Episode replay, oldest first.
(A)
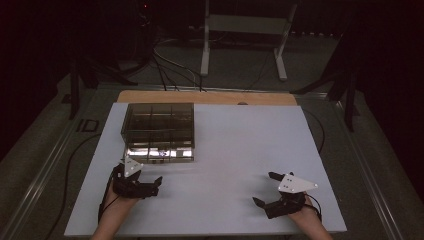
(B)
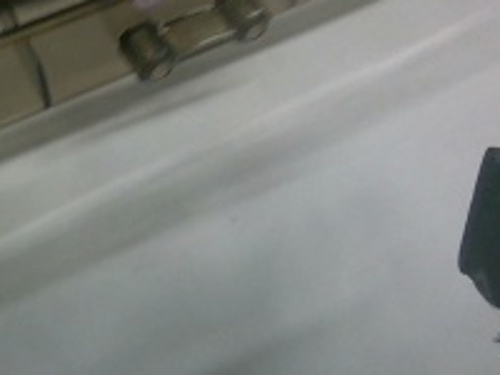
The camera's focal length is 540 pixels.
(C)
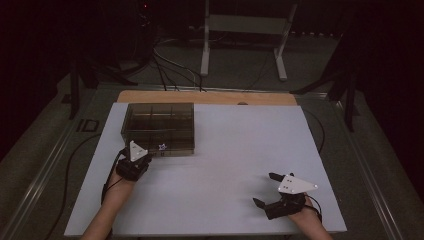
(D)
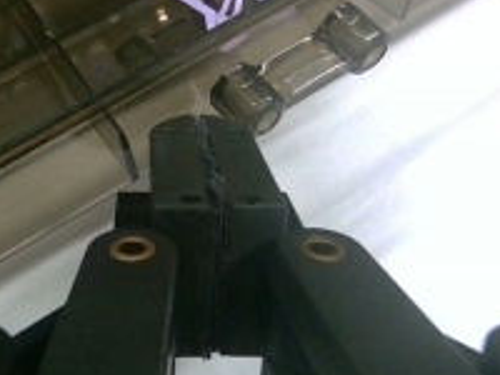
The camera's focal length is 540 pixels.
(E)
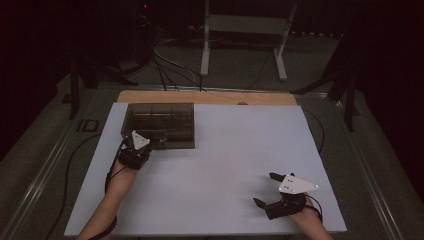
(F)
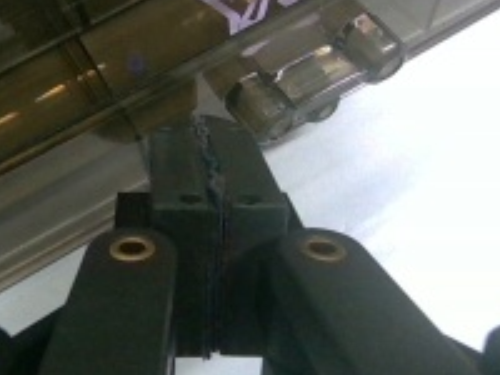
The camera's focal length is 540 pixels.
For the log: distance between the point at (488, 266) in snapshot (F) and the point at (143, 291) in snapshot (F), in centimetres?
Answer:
10.9
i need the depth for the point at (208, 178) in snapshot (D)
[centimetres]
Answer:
8.5
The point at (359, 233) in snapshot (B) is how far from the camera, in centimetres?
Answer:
15.9
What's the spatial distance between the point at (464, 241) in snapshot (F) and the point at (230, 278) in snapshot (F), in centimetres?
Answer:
8.9
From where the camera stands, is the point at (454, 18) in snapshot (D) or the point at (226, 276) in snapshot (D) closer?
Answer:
point at (226, 276) in snapshot (D)
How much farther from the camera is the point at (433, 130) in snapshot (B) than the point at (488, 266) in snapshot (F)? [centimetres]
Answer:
3.2
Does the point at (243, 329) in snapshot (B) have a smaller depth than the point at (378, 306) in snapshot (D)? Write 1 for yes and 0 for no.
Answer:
0
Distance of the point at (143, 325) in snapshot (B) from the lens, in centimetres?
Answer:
13.7
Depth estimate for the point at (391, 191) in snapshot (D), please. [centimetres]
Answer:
15.4
